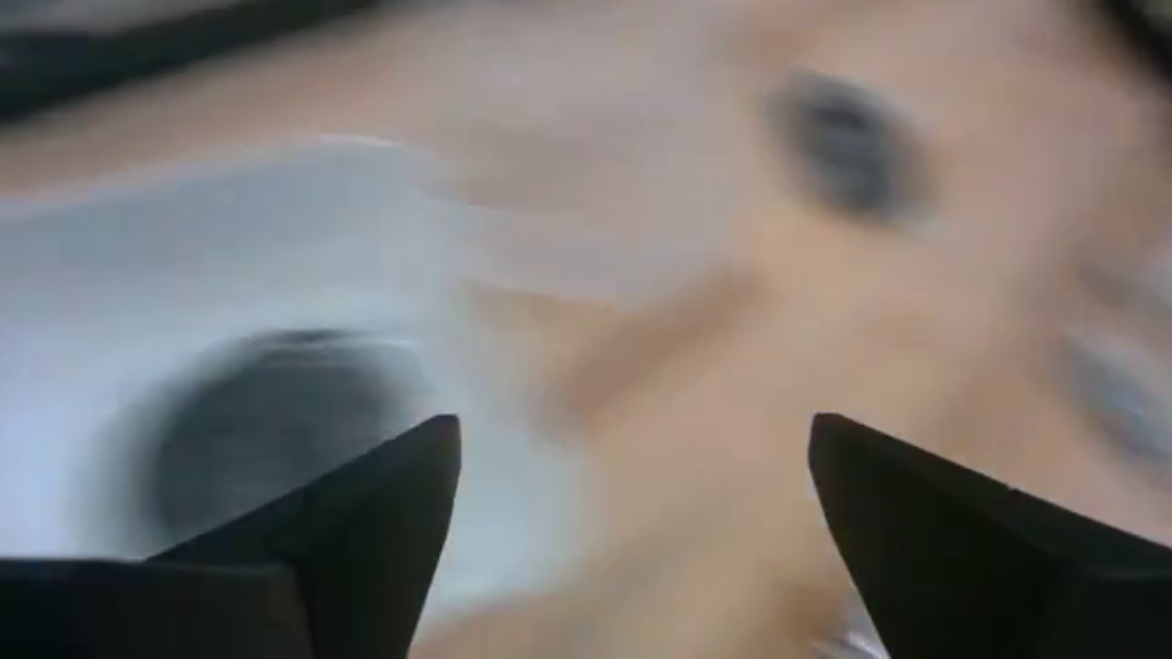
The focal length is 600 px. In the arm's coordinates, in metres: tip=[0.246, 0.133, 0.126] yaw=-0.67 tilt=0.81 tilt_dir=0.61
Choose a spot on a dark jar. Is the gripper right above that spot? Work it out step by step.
Dark jar: at (275, 440)
Spot straight below the gripper: (516, 522)
Error right in the picture ≈ -0.091 m
Error up in the picture ≈ 0.026 m
Picture right, in the arm's axes = (cos(yaw), sin(yaw)) = (cos(-0.67), sin(-0.67)) = (0.784, -0.621)
Picture up, in the arm's axes = (-sin(yaw), cos(yaw)) = (0.621, 0.784)
Move = error right * picture right + error up * picture up = -0.091 * (0.784, -0.621) + 0.026 * (0.621, 0.784) = (-0.055, 0.077) m
New position = tip + move = (0.246, 0.133) + (-0.055, 0.077) = (0.191, 0.210) m
Length of the move = sqrt((-0.055)^2 + 0.077^2) = 0.095 m
Lined up (within 0.02 m)? 0.095 >= 0.02, so no
